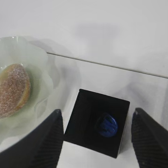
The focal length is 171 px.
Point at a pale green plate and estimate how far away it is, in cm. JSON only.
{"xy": [45, 75], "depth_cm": 32.8}
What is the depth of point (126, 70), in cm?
35.7
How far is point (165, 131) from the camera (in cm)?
8.7
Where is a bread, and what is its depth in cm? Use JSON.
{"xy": [7, 90], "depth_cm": 30.7}
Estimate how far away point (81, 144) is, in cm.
22.0
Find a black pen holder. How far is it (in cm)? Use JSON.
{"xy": [97, 122], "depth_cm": 30.7}
